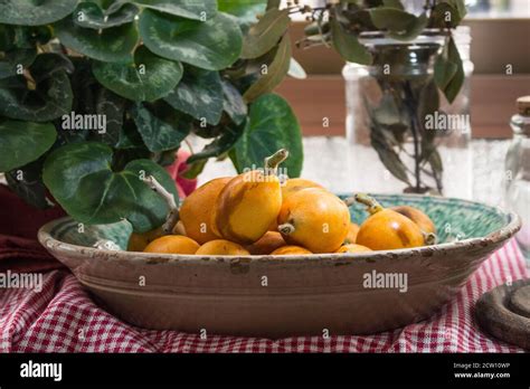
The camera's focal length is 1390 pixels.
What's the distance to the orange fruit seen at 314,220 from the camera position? 89.0 cm.
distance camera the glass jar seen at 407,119 120.2 cm.
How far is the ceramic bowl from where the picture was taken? 85.4 cm.
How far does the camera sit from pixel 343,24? 116.6 cm.
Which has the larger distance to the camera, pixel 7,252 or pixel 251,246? Pixel 7,252.
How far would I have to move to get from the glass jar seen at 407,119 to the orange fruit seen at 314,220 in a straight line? 33.5 cm.
